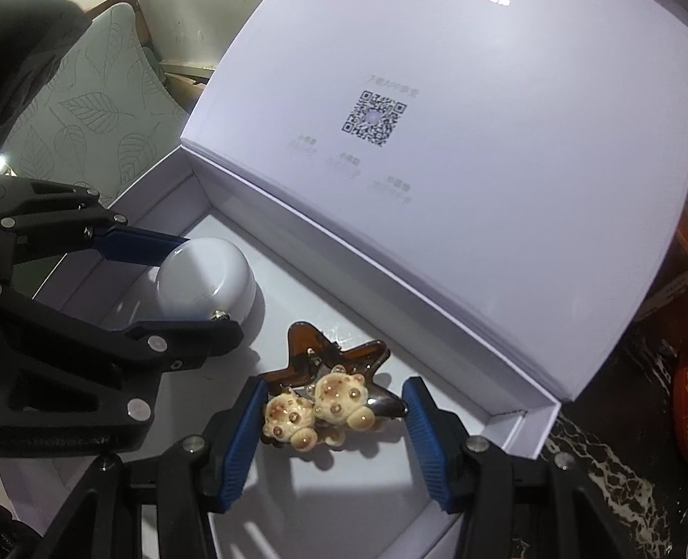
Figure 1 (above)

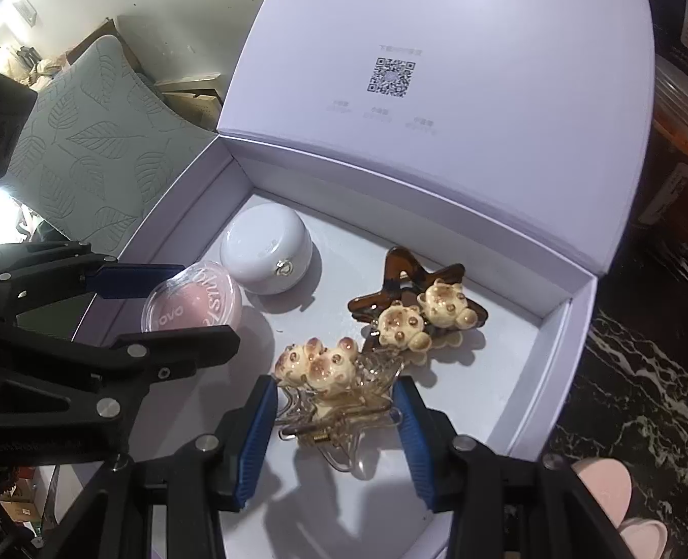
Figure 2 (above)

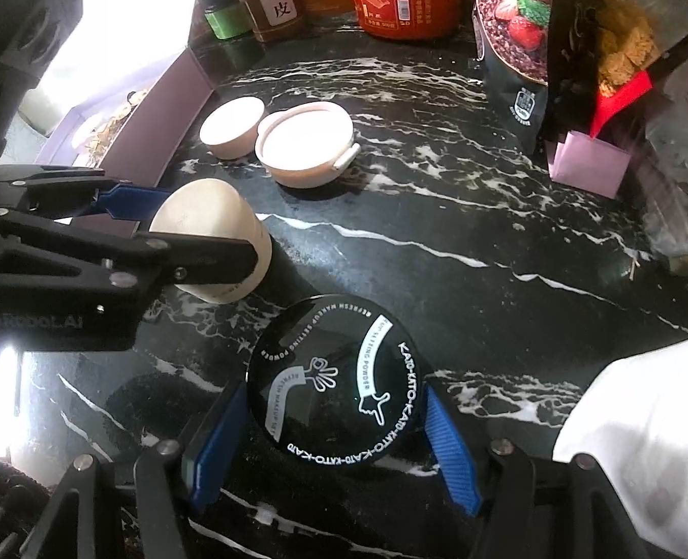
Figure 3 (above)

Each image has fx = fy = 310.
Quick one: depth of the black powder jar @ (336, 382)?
Approximately 0.108 m
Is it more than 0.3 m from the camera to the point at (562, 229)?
No
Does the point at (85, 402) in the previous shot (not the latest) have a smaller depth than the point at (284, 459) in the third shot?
Yes
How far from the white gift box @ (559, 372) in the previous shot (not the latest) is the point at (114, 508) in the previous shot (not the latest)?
Approximately 0.141 m
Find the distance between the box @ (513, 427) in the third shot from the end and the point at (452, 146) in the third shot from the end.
Approximately 0.105 m
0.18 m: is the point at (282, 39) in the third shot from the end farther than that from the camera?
No
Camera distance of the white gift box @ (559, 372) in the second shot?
Approximately 0.091 m
